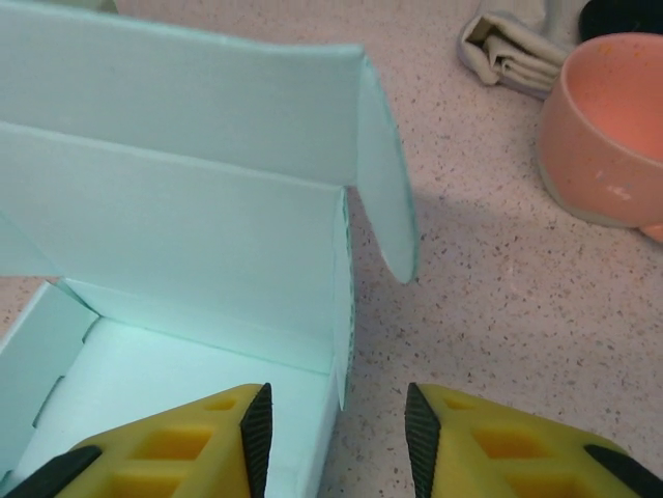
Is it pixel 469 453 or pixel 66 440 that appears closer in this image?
pixel 469 453

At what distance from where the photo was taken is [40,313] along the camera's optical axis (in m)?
0.19

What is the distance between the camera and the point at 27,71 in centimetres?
8.9

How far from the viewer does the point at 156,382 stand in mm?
213

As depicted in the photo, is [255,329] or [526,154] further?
[526,154]

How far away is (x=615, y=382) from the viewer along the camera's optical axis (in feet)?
0.71

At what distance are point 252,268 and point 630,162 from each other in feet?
0.63

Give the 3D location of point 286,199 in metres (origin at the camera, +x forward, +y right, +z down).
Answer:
(0.106, -0.012, -0.014)

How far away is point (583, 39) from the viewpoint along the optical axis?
1.137 ft

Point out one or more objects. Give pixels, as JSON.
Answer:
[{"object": "side wall", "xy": [341, 312]}]

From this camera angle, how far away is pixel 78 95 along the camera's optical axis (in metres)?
0.09

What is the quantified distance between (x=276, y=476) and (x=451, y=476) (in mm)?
153

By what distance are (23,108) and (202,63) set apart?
6.1 cm

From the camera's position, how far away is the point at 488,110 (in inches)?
12.93

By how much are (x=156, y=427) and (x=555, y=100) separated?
25.8 centimetres

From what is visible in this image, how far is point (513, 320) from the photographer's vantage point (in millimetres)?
234

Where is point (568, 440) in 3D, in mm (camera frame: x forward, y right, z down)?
(64, 37, 30)
